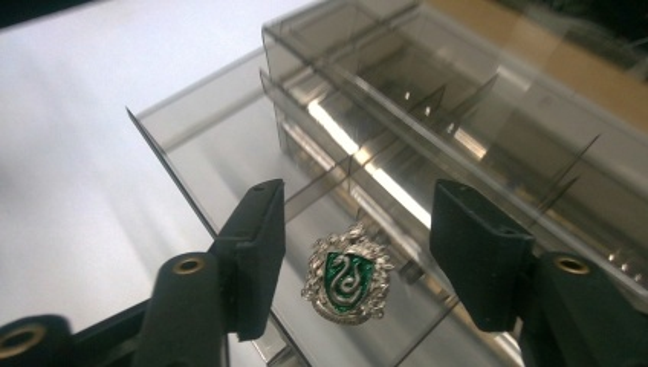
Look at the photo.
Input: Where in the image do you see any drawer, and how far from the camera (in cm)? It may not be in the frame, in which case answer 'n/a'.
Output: (191, 153), 25.7 cm
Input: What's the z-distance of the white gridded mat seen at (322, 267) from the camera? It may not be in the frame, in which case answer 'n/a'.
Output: n/a
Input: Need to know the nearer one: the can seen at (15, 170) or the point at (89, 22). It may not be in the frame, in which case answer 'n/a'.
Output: n/a
